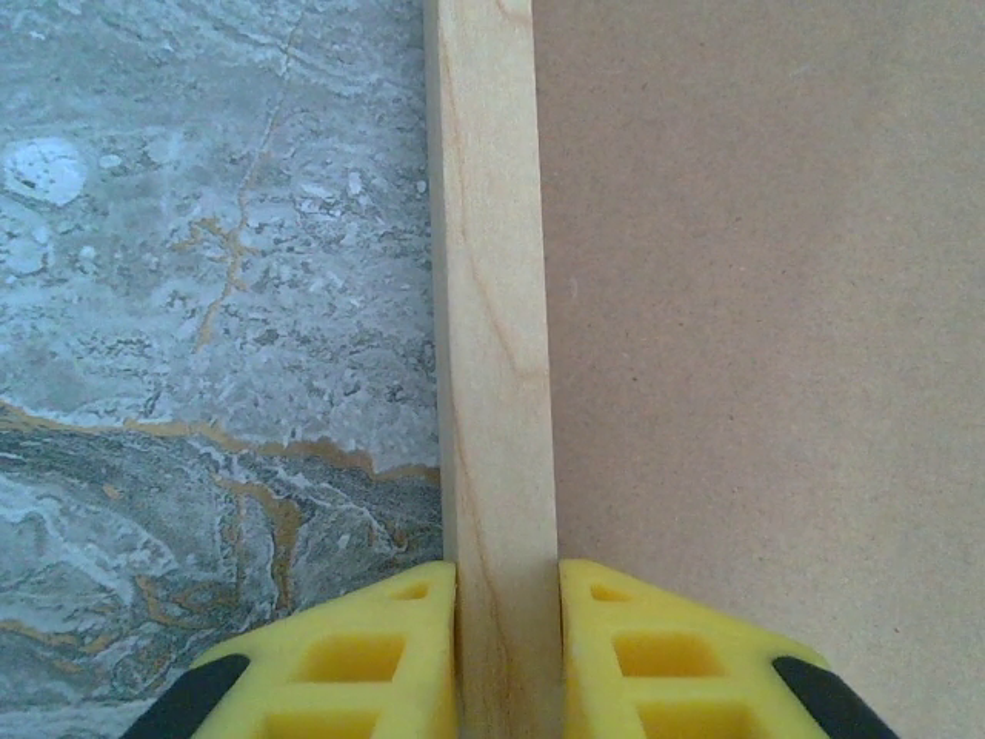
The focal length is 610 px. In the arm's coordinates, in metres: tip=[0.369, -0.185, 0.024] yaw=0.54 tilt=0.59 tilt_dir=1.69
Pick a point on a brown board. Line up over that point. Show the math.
Brown board: at (764, 168)
Going straight down, the gripper lands at: (508, 597)
Gap right in the picture ≈ 0.050 m
Gap up in the picture ≈ 0.074 m
Picture right, in the arm's axes = (cos(yaw), sin(yaw)) = (cos(0.54), sin(0.54)) = (0.858, 0.514)
Picture up, in the arm's axes = (-sin(yaw), cos(yaw)) = (-0.514, 0.858)
Move = gap right × picture right + gap up × picture up = 0.050 × (0.858, 0.514) + 0.074 × (-0.514, 0.858) = (0.005, 0.089) m
Goal = tip + move = (0.369, -0.185) + (0.005, 0.089) = (0.374, -0.096) m
Length of the move = √(0.005² + 0.089²) = 0.089 m
Already lined up (within 0.02 m)? 0.089 ≥ 0.02, so no
